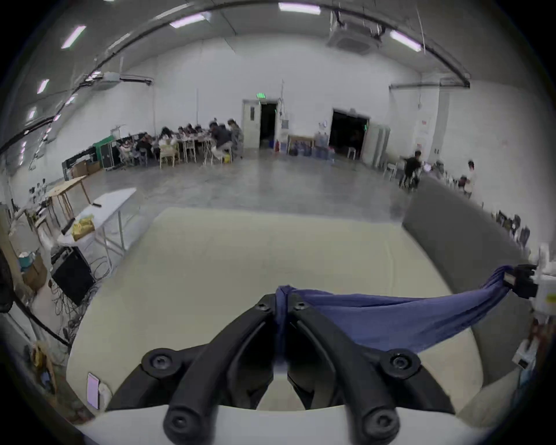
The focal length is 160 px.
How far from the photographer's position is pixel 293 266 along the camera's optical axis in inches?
30.39

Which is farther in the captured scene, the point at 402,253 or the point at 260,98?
the point at 260,98

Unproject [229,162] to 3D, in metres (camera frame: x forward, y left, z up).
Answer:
(4.328, 1.364, 1.702)

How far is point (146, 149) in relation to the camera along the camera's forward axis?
3708 mm

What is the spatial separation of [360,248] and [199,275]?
885 millimetres

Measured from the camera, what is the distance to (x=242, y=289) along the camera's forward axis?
643 millimetres

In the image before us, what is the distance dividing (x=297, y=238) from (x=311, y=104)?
20.872 feet

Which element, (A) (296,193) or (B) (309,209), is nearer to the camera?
(B) (309,209)

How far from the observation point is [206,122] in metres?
5.601

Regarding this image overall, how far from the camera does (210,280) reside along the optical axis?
66.4 centimetres

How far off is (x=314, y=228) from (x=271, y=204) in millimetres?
1408

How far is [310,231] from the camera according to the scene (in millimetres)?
1023

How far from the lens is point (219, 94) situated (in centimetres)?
498.0

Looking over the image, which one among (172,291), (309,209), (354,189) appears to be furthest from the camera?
(354,189)

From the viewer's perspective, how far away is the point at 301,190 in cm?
296.7

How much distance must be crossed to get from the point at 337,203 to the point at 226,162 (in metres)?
3.210

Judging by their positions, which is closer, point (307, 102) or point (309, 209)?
point (309, 209)

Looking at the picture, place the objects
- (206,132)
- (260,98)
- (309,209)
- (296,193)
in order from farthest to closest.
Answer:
(260,98) → (206,132) → (296,193) → (309,209)

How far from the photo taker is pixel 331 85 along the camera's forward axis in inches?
182.79

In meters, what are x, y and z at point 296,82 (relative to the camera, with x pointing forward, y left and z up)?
(4.704, -0.685, 5.288)

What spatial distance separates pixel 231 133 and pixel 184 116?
3.584 meters

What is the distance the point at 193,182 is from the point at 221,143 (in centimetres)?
159.2

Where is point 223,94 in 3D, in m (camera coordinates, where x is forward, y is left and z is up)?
(4.984, 2.133, 5.061)
